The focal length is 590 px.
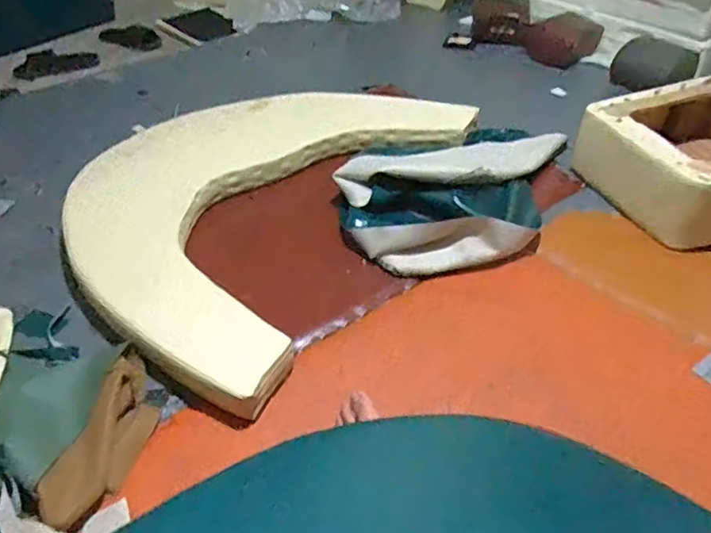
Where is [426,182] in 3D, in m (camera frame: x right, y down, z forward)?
(0.140, -0.168, 1.173)

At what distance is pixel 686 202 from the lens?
1112mm

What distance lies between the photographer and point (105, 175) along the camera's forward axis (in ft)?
3.883

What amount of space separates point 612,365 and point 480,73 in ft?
3.942

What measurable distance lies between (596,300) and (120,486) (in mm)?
842

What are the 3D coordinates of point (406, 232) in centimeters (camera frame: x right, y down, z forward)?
(9.3, -6.2, 108.0)

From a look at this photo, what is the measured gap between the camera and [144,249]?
1037 mm

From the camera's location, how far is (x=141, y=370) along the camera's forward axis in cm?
89.9

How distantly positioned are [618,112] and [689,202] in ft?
0.822

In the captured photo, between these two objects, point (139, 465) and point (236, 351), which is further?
point (236, 351)

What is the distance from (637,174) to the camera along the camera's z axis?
1.170 m

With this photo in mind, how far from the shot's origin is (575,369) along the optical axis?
0.979 m

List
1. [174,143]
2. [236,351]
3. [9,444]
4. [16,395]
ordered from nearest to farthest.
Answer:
1. [9,444]
2. [16,395]
3. [236,351]
4. [174,143]

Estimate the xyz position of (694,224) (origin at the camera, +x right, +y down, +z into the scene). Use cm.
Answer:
(63.8, -8.0, 112.5)

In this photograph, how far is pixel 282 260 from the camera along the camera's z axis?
1224mm

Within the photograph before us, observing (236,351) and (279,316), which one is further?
(279,316)

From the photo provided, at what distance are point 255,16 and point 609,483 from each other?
1.747 meters

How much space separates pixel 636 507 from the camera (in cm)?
71.4

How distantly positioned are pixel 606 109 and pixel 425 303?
59.8 cm

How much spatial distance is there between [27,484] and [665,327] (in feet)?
3.312

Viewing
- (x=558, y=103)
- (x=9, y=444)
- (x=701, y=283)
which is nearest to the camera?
(x=9, y=444)

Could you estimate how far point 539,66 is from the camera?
1790 mm

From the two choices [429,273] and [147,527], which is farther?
[429,273]
